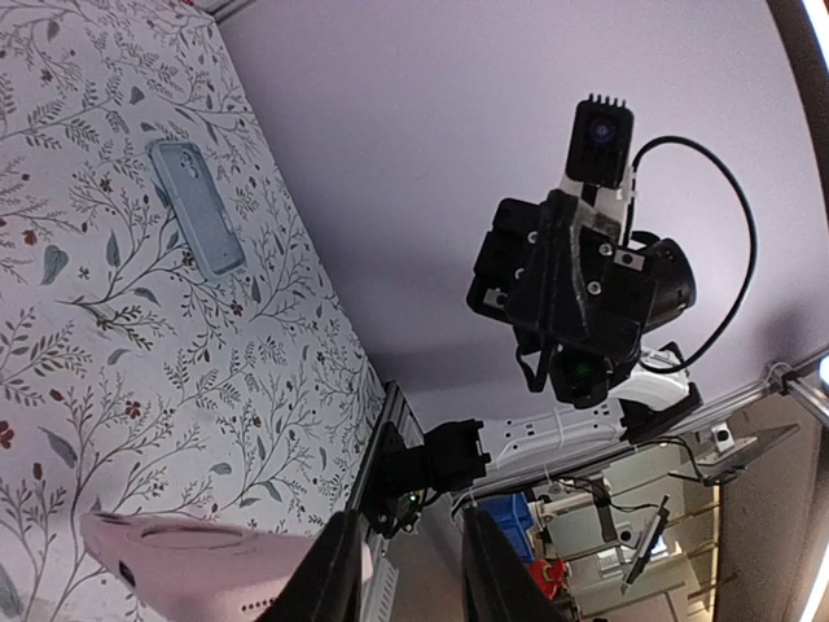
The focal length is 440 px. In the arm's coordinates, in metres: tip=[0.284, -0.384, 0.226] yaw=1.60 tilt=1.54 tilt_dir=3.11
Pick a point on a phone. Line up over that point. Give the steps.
Phone: at (179, 162)
Going straight down, the gripper lands at: (23, 560)
Error right in the image: about -0.121 m (as if seen from straight overhead; perspective puts the point's pixel right of the landing spot)
Error up in the image: about 0.348 m
Image right, in the arm's axes = (cos(yaw), sin(yaw)) = (cos(1.60), sin(1.60)) = (-0.029, 1.000)
Image up, in the arm's axes = (-sin(yaw), cos(yaw)) = (-1.000, -0.029)
Move = error right * image right + error up * image up = -0.121 * (-0.029, 1.000) + 0.348 * (-1.000, -0.029) = (-0.344, -0.131) m
New position = tip + move = (0.284, -0.384) + (-0.344, -0.131) = (-0.060, -0.515) m
Distance to move = sqrt((-0.344)^2 + (-0.131)^2) = 0.368 m
Already lined up (within 0.02 m)? 0.368 >= 0.02, so no
